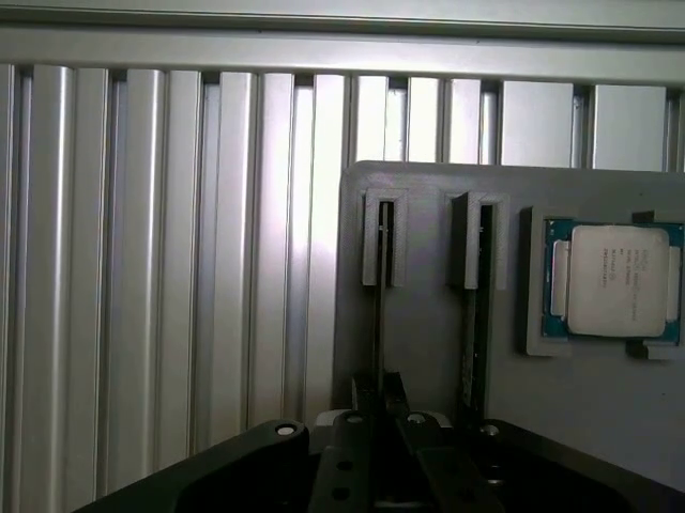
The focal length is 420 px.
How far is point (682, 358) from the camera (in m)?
0.161
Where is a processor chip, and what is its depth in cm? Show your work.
Pixel: (617, 262)
Edges: (616, 335), (620, 225)
Span in the image = √((620 - 616)² + (335 - 225)²) = 110 px
Physical span ≈ 4.2 cm
Depth = focal length · physical span / span in the image = 420 · 4.2 / 110 = 16.0 cm
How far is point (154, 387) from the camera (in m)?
0.179
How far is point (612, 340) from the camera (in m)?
0.171
